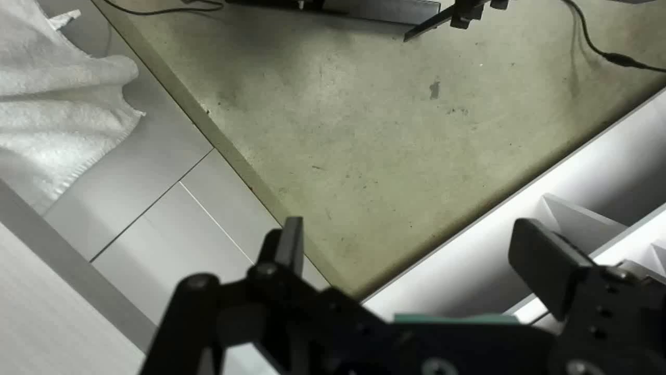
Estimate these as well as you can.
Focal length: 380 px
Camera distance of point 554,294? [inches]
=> 5.2 in
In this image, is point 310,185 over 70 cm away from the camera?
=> yes
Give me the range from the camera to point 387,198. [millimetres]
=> 1513 mm
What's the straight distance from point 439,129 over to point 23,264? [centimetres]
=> 134.6 cm
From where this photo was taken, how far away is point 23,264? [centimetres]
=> 31.1 cm
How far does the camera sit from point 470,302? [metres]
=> 1.533 m
